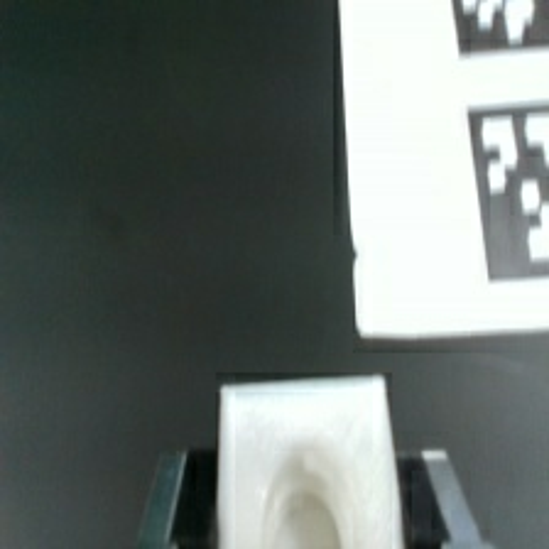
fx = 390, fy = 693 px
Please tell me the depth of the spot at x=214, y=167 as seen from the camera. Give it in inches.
That's 6.7 in.
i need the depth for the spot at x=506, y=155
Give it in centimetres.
Maybe 16.2 cm.
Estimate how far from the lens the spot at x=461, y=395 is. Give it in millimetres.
144 mm.
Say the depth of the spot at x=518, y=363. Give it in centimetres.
Somewhere near 14.5 cm.
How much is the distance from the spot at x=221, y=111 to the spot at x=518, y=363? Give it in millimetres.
~134 mm
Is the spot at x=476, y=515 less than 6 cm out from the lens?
no
